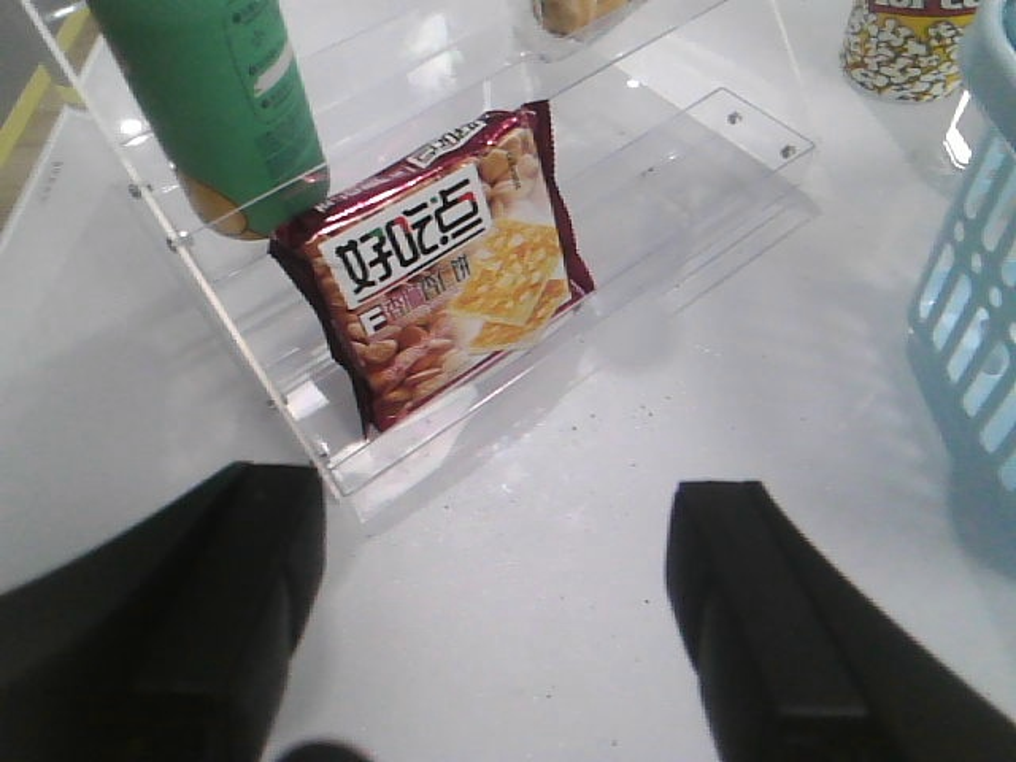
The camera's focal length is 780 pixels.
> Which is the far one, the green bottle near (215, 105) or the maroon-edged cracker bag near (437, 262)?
the maroon-edged cracker bag
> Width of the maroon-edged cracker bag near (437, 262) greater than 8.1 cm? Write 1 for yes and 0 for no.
1
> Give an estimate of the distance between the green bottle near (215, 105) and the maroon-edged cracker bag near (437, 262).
113 mm
